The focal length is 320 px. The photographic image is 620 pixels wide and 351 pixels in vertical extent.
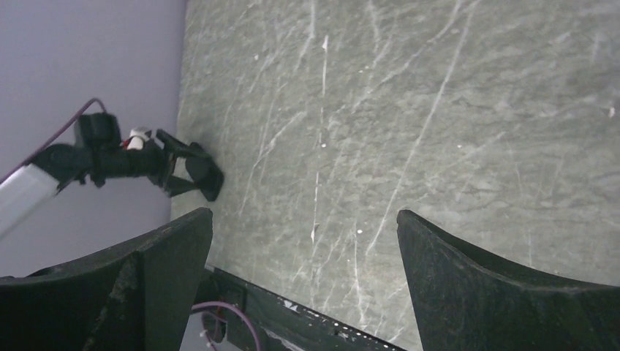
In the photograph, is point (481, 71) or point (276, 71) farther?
point (276, 71)

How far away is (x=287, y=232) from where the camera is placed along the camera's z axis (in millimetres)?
535

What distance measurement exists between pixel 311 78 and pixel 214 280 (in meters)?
0.444

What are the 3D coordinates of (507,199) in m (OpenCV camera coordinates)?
(0.198, 0.027, 0.324)

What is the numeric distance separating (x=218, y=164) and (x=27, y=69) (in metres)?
0.425

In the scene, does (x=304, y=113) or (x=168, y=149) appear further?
(x=168, y=149)

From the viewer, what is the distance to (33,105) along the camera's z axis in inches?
25.61

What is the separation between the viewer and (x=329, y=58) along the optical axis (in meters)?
0.497

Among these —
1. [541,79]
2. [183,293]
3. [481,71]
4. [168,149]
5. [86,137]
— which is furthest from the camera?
[168,149]

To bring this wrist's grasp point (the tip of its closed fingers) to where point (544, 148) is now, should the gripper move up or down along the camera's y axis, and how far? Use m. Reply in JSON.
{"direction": "up", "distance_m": 0.044}

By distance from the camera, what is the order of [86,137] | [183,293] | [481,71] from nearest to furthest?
[183,293]
[481,71]
[86,137]

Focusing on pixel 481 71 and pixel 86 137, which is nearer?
pixel 481 71

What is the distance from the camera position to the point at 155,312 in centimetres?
9.7

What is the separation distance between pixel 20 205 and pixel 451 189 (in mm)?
601

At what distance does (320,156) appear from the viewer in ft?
1.628

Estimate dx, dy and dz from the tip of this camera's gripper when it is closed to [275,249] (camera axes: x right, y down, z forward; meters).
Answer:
(-0.065, 0.113, 0.404)

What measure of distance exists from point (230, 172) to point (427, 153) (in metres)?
0.414

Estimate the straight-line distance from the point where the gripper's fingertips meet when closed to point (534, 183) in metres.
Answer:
0.274

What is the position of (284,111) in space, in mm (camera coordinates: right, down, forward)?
(-56, -110, 558)

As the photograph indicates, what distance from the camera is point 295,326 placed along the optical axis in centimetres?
50.9

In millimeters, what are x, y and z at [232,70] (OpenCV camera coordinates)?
(-178, -220, 675)

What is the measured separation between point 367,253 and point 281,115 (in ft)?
0.923

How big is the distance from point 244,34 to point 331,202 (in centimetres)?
41.2

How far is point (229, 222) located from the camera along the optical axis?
2.129 ft

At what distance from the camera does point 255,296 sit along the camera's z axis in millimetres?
580

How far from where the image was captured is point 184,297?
119 millimetres

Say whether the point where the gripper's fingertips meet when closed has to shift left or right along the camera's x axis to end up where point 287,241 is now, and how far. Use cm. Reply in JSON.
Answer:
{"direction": "left", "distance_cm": 4.1}
